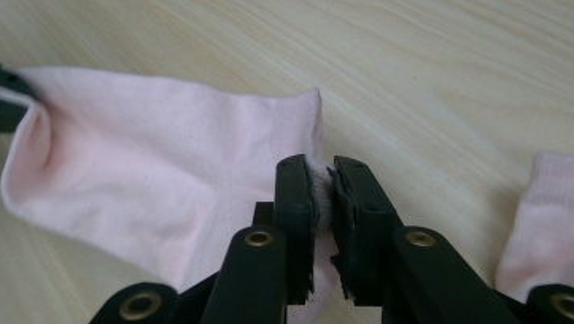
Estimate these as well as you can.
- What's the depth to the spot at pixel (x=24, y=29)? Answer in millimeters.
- ~241mm.
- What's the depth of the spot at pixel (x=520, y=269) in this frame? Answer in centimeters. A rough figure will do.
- ~12cm.
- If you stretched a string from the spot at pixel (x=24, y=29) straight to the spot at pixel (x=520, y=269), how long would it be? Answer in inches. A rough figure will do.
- ~13in.
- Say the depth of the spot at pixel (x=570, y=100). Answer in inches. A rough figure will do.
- ~6in.
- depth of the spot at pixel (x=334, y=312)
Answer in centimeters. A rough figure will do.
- ~14cm.
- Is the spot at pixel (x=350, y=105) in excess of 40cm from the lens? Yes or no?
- No.
